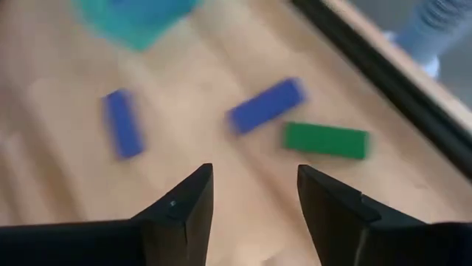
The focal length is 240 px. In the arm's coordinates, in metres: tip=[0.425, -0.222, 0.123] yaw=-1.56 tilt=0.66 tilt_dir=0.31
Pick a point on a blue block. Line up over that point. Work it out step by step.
Blue block: pixel (282, 97)
Where the gripper would land: (281, 186)
Offset right in the image ≈ 0.006 m
Offset up in the image ≈ 0.082 m
Image right, in the arm's axes = (cos(yaw), sin(yaw)) = (cos(-1.56), sin(-1.56)) = (0.011, -1.000)
Image up, in the arm's axes = (-sin(yaw), cos(yaw)) = (1.000, 0.011)
Move = offset right · image right + offset up · image up = 0.006 · (0.011, -1.000) + 0.082 · (1.000, 0.011) = (0.082, -0.005) m
Goal = tip + move = (0.425, -0.222) + (0.082, -0.005) = (0.507, -0.227) m
Length of the move = √(0.082² + (-0.005)²) = 0.082 m
Lined up before moving (within 0.02 m)? 0.082 ≥ 0.02, so no
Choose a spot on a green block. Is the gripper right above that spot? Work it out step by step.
Green block: pixel (308, 137)
Where the gripper would land: (281, 186)
Offset right in the image ≈ 0.027 m
Offset up in the image ≈ 0.041 m
Image right, in the arm's axes = (cos(yaw), sin(yaw)) = (cos(-1.56), sin(-1.56)) = (0.011, -1.000)
Image up, in the arm's axes = (-sin(yaw), cos(yaw)) = (1.000, 0.011)
Move = offset right · image right + offset up · image up = 0.027 · (0.011, -1.000) + 0.041 · (1.000, 0.011) = (0.041, -0.027) m
Goal = tip + move = (0.425, -0.222) + (0.041, -0.027) = (0.466, -0.249) m
Length of the move = √(0.041² + (-0.027)²) = 0.049 m
Lined up (within 0.02 m)? 0.049 ≥ 0.02, so no
